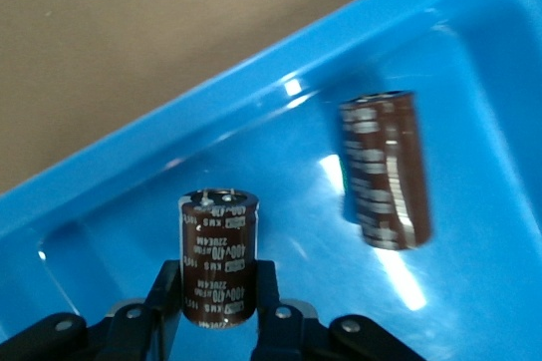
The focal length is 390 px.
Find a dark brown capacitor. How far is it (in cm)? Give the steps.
Pixel: (217, 218)
Edge pixels: (218, 189), (218, 328)
Size in the image = 328 − 189 = 139 px
Actual size ≈ 4.9 cm
Distance from the camera = focal length × actual size / size in the image = 390 × 4.9 / 139 = 13.7 cm
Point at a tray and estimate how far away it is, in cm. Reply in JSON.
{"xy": [459, 32], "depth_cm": 16.3}
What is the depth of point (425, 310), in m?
0.19
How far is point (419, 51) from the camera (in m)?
0.17
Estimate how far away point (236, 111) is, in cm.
14.2
